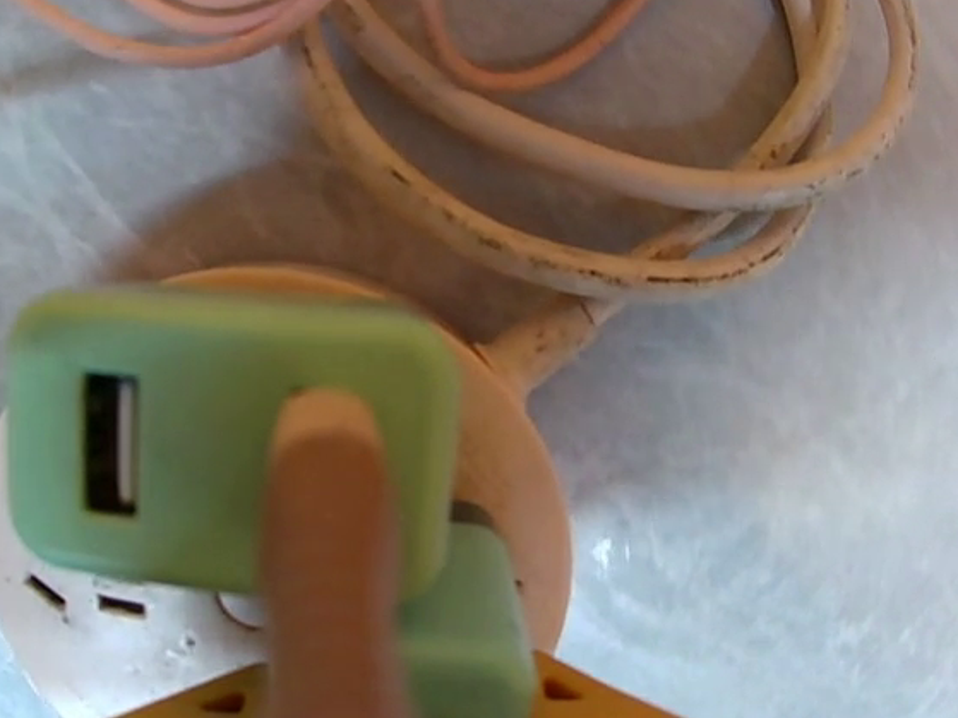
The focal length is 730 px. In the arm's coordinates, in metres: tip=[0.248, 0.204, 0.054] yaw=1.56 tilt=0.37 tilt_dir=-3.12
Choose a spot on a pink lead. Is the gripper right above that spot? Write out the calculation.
Pink lead: pixel (317, 550)
Where the gripper would land: (398, 531)
Offset right in the picture ≈ -0.006 m
Offset up in the picture ≈ 0.033 m (measured in the arm's xy plane; from this camera angle, the point appears below the landing spot)
Picture right, in the arm's axes = (cos(yaw), sin(yaw)) = (cos(1.56), sin(1.56)) = (0.011, 1.000)
Picture up, in the arm's axes = (-sin(yaw), cos(yaw)) = (-1.000, 0.011)
Move = offset right × picture right + offset up × picture up = -0.006 × (0.011, 1.000) + 0.033 × (-1.000, 0.011) = (-0.033, -0.006) m
Goal = tip + move = (0.248, 0.204) + (-0.033, -0.006) = (0.215, 0.198) m
Distance to move = √((-0.033)² + (-0.006)²) = 0.034 m
Lined up (within 0.02 m)? 0.034 ≥ 0.02, so no
